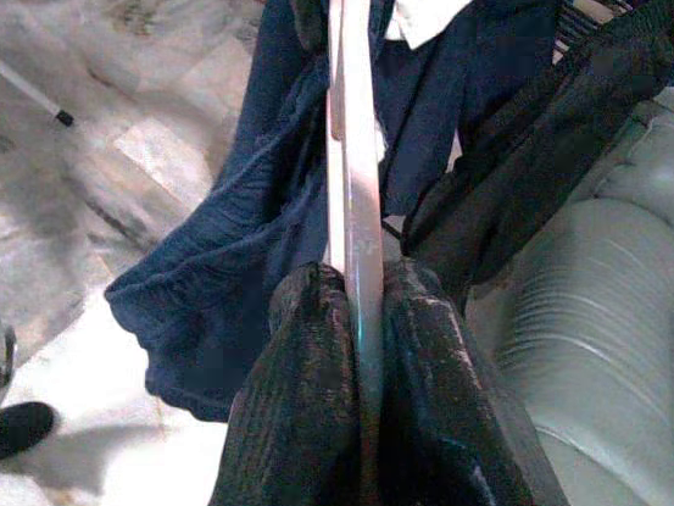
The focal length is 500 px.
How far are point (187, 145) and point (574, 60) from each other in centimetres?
85.0

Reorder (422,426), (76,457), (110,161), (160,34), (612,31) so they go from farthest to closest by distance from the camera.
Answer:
(160,34), (110,161), (76,457), (612,31), (422,426)

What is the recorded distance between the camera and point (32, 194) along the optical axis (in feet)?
2.841

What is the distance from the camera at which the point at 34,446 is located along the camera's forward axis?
666mm

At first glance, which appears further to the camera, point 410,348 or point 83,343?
point 83,343

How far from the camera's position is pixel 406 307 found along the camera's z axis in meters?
0.071

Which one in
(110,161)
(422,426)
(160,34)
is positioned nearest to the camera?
(422,426)

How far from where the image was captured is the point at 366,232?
0.083m

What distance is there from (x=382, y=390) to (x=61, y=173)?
1.011 m

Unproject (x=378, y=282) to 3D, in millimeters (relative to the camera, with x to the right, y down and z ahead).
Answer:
(7, 5, 79)

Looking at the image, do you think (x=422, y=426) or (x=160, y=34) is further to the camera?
(x=160, y=34)

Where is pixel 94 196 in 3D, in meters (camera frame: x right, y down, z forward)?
(-0.461, -0.107, 0.914)

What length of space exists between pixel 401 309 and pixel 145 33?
1.419 m

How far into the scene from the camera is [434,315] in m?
0.070

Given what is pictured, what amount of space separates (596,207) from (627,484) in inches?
18.71

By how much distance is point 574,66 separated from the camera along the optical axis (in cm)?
44.5

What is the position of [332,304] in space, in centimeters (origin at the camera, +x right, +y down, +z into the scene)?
(-0.1, 0.8, 7.4)

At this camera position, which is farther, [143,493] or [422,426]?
[143,493]

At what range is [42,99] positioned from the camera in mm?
971

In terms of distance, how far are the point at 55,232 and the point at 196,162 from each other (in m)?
0.338

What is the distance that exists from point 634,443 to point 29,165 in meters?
1.042

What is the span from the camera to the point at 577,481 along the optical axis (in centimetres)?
51.3

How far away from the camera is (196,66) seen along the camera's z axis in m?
1.262
